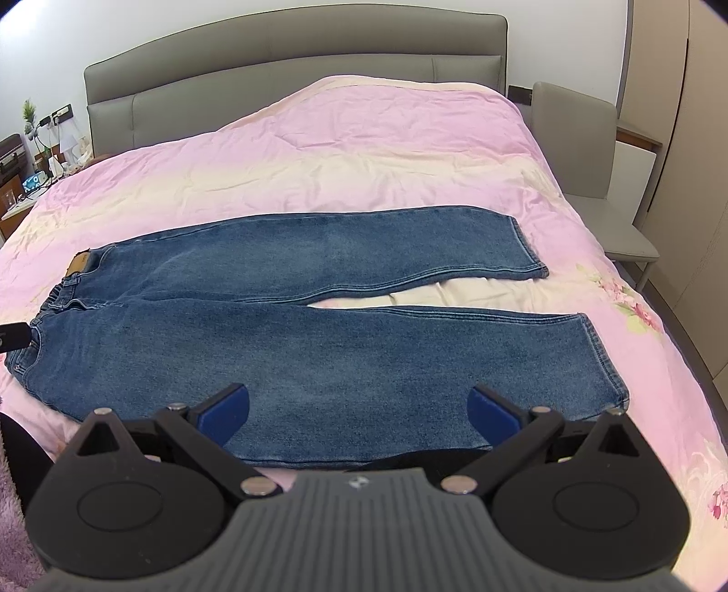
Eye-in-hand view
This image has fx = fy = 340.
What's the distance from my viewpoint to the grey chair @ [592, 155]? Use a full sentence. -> The camera is separated from the grey chair @ [592, 155] by 989 mm.
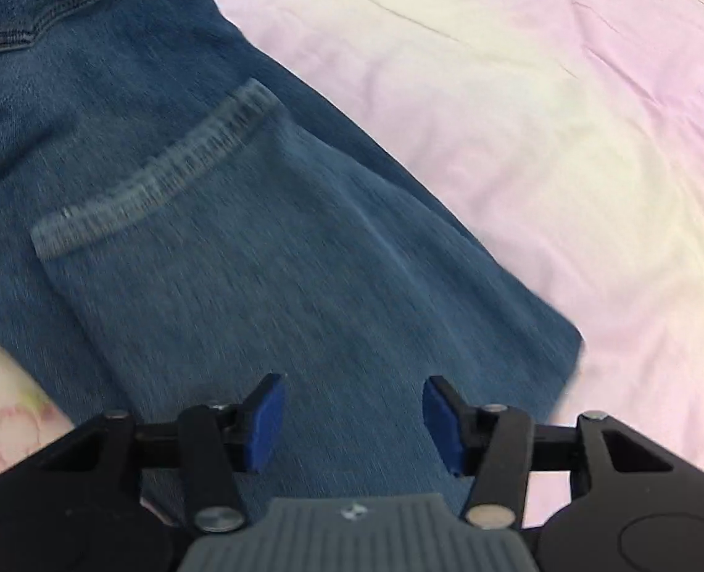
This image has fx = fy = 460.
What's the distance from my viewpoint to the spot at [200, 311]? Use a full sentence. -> The camera is separated from the spot at [200, 311] by 189 mm.
